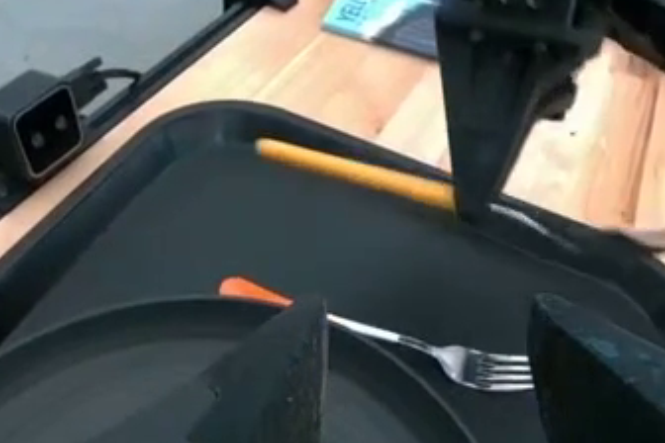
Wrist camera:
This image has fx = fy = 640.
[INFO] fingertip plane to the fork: 18.3 cm.
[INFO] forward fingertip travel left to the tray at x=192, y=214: 24.8 cm.
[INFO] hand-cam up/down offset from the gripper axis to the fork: Down: 13.8 cm.
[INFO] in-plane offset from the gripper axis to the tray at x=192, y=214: Left: 11.6 cm, down: 7.8 cm.
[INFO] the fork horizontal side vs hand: Right.
